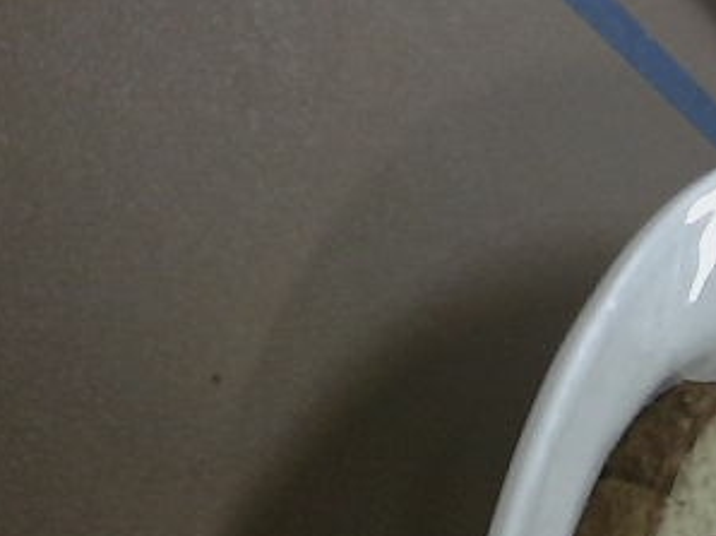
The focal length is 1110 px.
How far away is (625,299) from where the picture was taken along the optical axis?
155 mm

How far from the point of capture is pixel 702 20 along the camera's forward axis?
24.8 cm

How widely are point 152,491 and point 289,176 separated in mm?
51

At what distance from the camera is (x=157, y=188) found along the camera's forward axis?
15.8 centimetres

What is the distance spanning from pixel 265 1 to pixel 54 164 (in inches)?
1.73

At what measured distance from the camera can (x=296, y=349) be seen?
169 mm

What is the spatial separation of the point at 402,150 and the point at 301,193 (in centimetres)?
2.3

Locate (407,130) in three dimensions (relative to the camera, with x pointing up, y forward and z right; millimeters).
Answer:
(23, 188, 8)

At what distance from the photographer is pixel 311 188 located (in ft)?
0.571

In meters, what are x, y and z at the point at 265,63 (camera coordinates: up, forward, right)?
(0.031, 0.172, -0.014)

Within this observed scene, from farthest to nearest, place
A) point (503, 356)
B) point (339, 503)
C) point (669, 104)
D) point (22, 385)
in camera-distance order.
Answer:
point (669, 104)
point (503, 356)
point (339, 503)
point (22, 385)

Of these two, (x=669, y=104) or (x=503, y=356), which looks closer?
(x=503, y=356)

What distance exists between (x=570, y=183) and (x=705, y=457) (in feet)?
0.225

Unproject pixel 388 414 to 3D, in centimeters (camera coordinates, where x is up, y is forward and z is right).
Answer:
(-2.4, 17.9, 0.5)

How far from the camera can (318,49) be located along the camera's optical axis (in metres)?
0.178

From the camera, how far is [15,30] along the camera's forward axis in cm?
14.8

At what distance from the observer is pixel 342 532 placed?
0.171 meters

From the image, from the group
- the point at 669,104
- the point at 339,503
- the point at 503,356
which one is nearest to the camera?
the point at 339,503

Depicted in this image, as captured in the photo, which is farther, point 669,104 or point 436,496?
point 669,104

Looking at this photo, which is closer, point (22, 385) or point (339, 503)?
point (22, 385)

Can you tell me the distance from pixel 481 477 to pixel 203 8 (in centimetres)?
8.8

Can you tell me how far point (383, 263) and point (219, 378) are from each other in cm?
3.5

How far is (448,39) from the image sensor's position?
196mm
